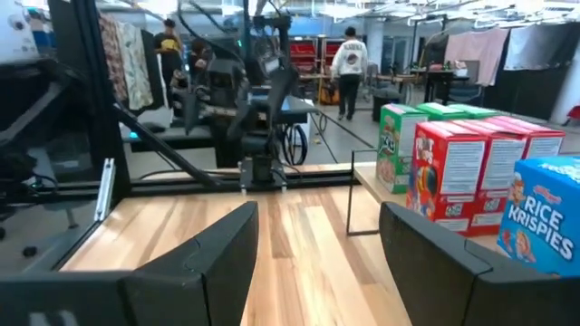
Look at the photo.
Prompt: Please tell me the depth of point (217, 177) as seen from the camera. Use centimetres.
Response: 83.2 cm

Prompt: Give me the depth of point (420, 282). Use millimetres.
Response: 78 mm

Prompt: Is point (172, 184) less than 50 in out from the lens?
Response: yep

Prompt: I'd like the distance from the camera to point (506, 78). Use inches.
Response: 174.6 in

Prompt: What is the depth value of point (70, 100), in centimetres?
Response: 67.2 cm

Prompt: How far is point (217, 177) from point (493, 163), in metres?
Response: 0.679 m

